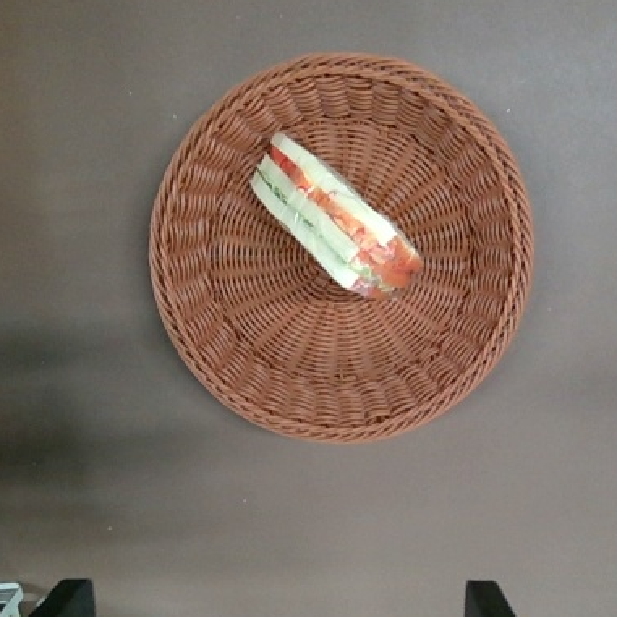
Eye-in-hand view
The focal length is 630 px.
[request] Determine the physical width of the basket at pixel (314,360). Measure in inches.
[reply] 11.5 inches wide.
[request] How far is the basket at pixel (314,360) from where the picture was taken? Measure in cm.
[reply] I'd estimate 54.6 centimetres.
